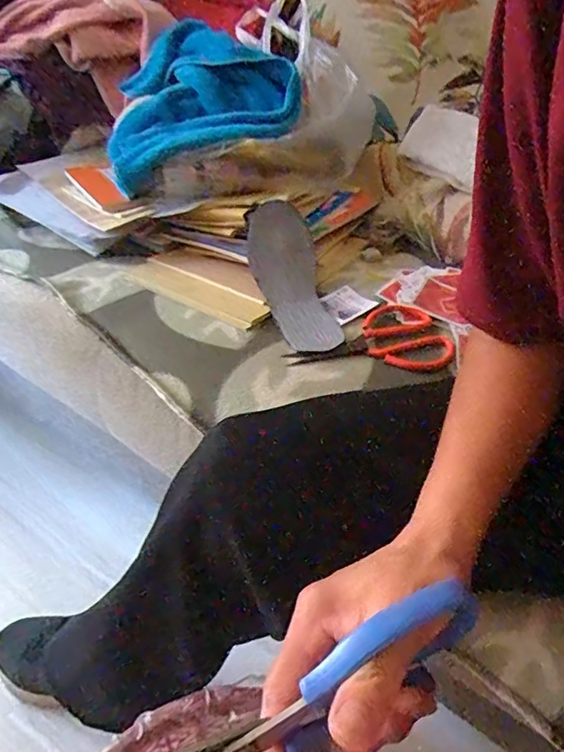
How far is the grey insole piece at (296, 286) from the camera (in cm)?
59.8
